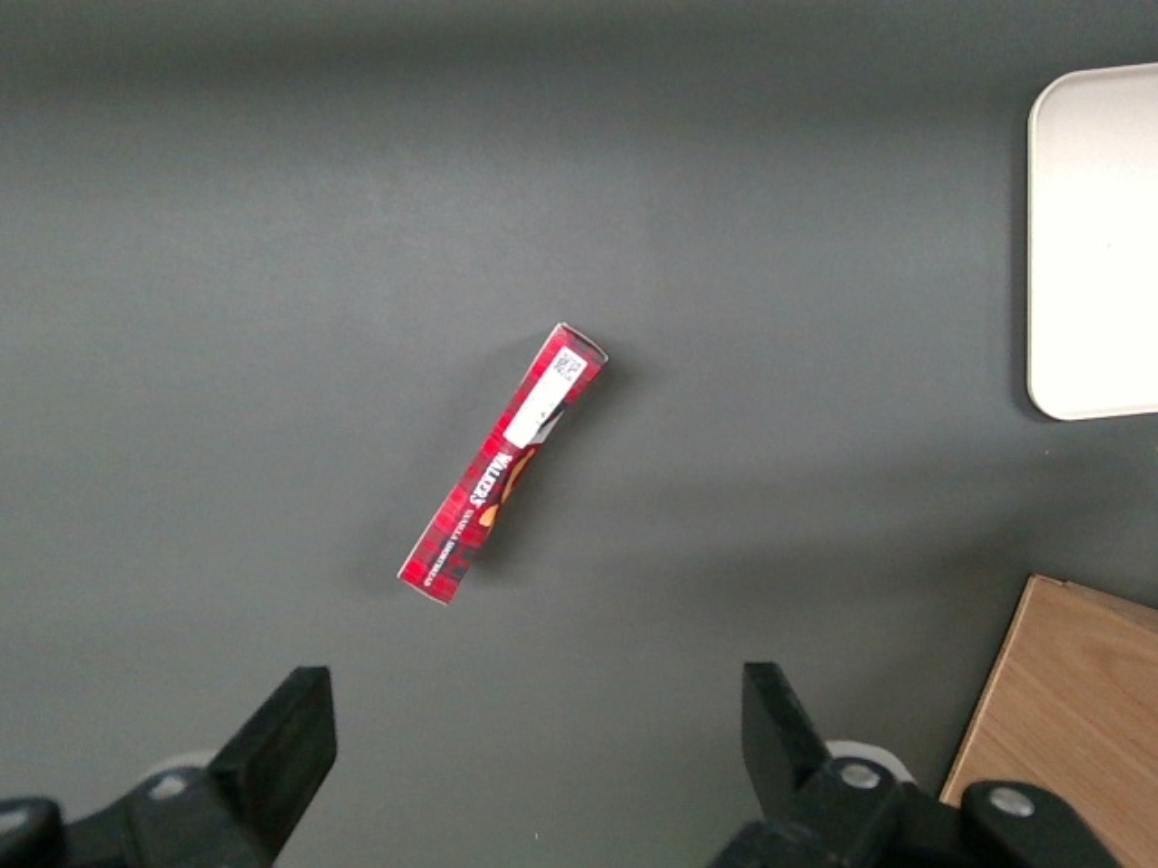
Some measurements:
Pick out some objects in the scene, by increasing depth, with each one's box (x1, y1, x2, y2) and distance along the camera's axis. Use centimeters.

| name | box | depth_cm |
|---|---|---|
| red plaid box | [398, 324, 608, 604] | 47.0 |
| brown wooden box | [941, 575, 1158, 868] | 51.2 |
| white plastic tray | [1028, 63, 1158, 420] | 53.4 |

